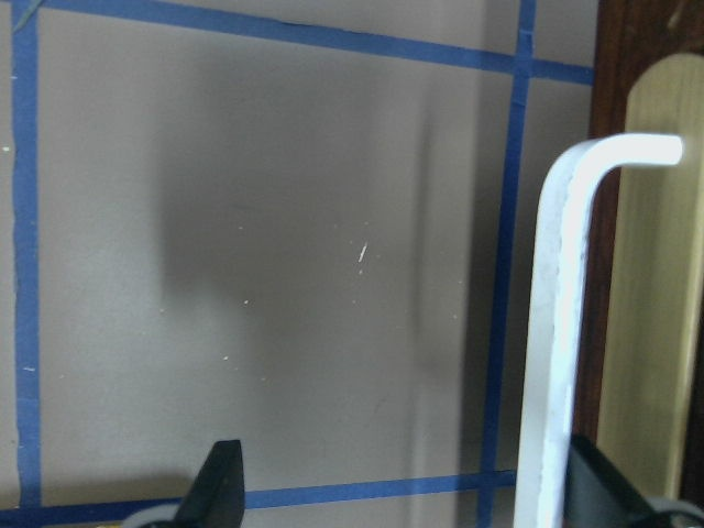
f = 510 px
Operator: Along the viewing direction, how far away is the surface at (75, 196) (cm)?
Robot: roughly 23.1 centimetres
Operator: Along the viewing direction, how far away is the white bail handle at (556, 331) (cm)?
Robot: roughly 14.3 centimetres
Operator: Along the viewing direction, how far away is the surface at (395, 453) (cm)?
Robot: roughly 28.9 centimetres
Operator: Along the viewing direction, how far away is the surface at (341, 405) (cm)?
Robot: roughly 27.7 centimetres
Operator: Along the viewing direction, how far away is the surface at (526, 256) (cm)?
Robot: roughly 29.5 centimetres
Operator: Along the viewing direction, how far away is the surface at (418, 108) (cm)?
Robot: roughly 26.8 centimetres
